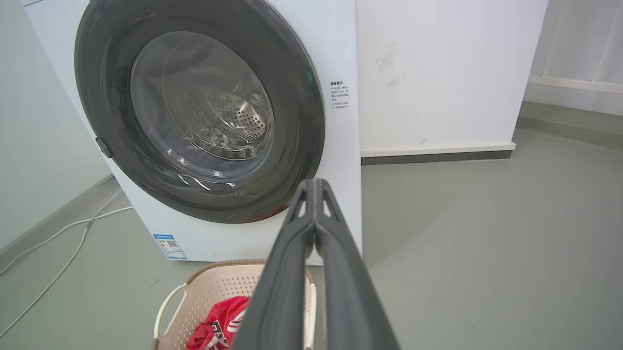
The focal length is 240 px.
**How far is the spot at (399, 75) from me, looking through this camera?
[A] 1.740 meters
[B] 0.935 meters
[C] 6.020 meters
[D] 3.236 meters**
B

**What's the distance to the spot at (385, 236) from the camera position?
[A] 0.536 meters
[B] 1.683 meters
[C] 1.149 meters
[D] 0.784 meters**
D

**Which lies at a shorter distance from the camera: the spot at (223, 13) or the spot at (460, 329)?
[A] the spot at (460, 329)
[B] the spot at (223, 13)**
B

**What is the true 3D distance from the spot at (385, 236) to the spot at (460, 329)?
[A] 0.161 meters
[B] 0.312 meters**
B

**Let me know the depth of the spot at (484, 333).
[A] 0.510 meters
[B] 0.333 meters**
A

